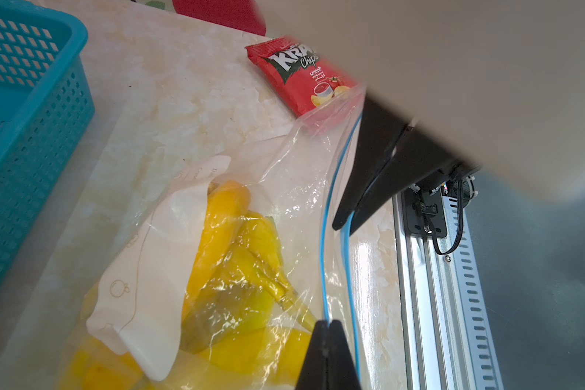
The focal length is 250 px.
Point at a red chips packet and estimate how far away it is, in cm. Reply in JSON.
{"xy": [307, 81], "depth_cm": 42.6}
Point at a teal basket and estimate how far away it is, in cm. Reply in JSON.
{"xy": [37, 109], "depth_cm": 22.7}
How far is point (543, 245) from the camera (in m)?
0.44
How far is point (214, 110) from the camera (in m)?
0.40
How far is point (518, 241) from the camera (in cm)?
43.1
